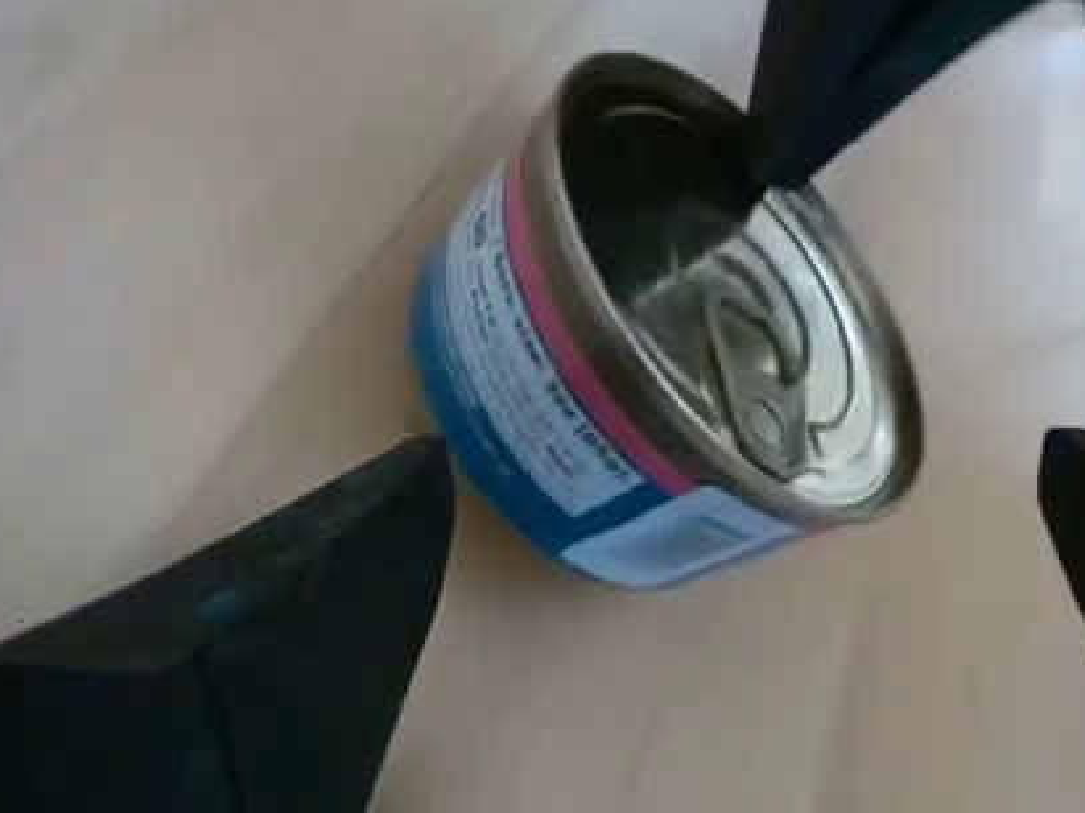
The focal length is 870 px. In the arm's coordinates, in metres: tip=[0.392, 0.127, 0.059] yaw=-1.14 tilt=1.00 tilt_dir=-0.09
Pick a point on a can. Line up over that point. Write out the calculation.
Can: at (661, 352)
Where the gripper would land: (572, 542)
Offset right in the picture ≈ -0.001 m
Offset up in the picture ≈ 0.024 m
Picture right, in the arm's axes = (cos(yaw), sin(yaw)) = (cos(-1.14), sin(-1.14)) = (0.418, -0.909)
Picture up, in the arm's axes = (-sin(yaw), cos(yaw)) = (0.909, 0.418)
Move = offset right · picture right + offset up · picture up = -0.001 · (0.418, -0.909) + 0.024 · (0.909, 0.418) = (0.021, 0.011) m
New position = tip + move = (0.392, 0.127) + (0.021, 0.011) = (0.413, 0.138) m
Distance to move = √(0.021² + 0.011²) = 0.024 m
Lined up to begin with (within 0.02 m)? 0.024 ≥ 0.02, so no
